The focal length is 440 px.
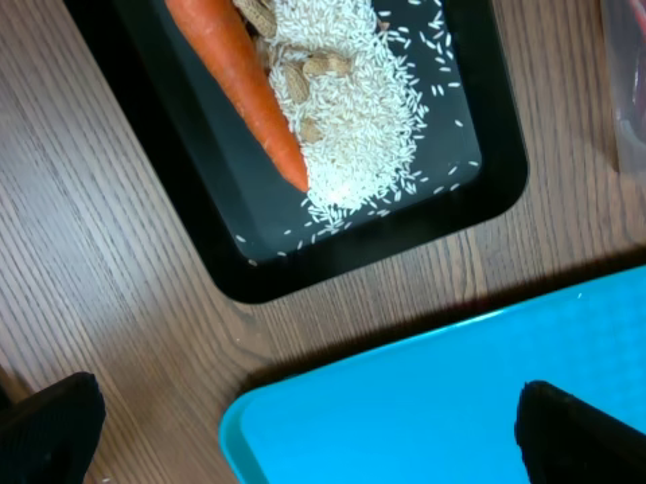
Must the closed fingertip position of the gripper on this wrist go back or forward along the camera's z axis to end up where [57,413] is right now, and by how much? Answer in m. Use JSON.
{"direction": "back", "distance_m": 0.017}

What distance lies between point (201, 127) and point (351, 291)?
0.479 ft

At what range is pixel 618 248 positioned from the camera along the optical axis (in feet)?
0.985

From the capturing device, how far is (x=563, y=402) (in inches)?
3.22

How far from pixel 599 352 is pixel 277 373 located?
23.9cm

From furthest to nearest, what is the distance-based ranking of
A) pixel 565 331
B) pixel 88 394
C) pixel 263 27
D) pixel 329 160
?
pixel 565 331
pixel 329 160
pixel 263 27
pixel 88 394

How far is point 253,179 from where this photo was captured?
27.2 cm

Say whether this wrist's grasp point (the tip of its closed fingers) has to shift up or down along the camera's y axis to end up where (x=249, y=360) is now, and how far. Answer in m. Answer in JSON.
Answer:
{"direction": "down", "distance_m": 0.054}

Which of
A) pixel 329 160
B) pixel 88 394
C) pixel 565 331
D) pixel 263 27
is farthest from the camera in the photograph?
pixel 565 331

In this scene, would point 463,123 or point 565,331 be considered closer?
point 463,123

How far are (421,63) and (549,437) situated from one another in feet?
0.714

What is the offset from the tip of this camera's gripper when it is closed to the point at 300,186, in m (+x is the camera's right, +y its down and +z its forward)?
(-0.010, -0.068, 0.168)

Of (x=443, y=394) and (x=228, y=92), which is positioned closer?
(x=228, y=92)

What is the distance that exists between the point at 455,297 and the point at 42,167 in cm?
28.6

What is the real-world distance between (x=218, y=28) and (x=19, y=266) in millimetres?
212

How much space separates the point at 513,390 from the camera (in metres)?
0.335

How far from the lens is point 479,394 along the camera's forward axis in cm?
33.5

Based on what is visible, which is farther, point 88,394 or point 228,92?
point 228,92

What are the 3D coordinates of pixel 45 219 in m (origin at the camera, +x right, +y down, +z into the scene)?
(-0.182, -0.015, 0.280)

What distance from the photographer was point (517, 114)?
227 millimetres

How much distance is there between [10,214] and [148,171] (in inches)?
3.90

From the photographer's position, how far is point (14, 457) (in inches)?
2.64

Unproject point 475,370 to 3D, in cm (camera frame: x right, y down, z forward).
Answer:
(11.3, 9.6, 32.7)

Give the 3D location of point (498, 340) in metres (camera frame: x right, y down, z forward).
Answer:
(0.127, 0.072, 0.319)

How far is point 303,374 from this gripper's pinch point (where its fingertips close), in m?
0.228

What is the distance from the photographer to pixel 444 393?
33.3cm

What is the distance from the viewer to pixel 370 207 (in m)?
0.281
